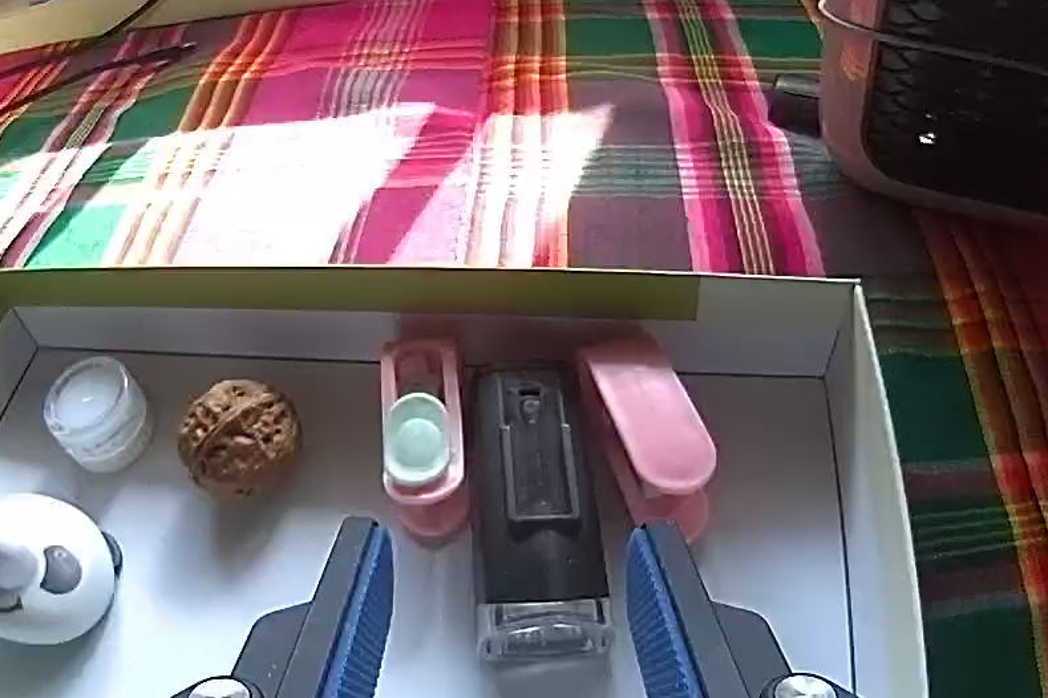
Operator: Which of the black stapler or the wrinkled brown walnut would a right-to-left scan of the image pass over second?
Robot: the wrinkled brown walnut
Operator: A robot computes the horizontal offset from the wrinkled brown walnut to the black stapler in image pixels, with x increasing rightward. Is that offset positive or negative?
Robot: positive
